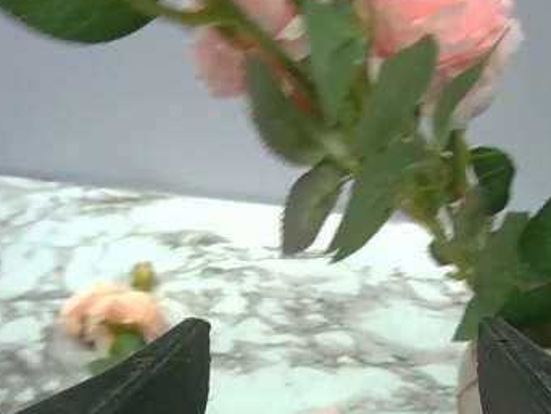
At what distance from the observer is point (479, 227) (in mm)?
278

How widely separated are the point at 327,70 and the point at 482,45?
7.4cm

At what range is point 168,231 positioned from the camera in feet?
2.660

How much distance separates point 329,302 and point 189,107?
288 mm

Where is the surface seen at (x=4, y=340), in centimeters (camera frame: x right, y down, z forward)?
(-28.7, 14.4, 71.0)

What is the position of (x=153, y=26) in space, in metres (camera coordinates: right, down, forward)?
(-0.128, -0.193, 0.720)

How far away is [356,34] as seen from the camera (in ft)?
0.674

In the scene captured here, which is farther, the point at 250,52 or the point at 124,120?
the point at 124,120

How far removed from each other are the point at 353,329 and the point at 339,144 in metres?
0.448

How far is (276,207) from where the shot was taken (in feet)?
2.654

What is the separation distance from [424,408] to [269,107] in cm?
41.7

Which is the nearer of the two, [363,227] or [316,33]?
[316,33]

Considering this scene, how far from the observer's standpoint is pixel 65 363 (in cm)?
66.7

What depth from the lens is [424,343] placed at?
596mm

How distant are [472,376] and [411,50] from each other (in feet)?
0.634

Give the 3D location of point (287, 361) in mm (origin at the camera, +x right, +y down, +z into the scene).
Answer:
(12, 150, 612)

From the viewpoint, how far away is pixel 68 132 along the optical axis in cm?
88.4

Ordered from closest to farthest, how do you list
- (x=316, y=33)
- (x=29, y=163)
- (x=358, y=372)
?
(x=316, y=33)
(x=358, y=372)
(x=29, y=163)

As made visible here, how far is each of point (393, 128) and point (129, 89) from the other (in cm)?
62.7

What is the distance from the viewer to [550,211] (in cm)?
25.2

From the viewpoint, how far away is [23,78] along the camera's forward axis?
84.8cm

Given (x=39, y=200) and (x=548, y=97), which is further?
(x=39, y=200)

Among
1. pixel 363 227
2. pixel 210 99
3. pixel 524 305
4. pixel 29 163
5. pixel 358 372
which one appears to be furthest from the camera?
pixel 29 163
